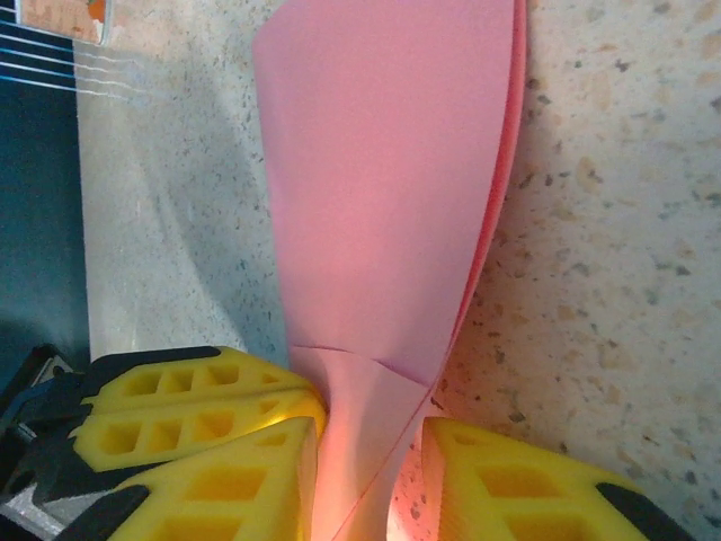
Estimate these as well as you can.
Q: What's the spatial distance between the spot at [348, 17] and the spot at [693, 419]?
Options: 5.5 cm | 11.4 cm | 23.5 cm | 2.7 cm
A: 11.4 cm
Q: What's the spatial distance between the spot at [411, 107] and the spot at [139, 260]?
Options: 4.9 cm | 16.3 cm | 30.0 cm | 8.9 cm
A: 30.0 cm
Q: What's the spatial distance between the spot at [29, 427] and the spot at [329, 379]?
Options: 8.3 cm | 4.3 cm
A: 8.3 cm
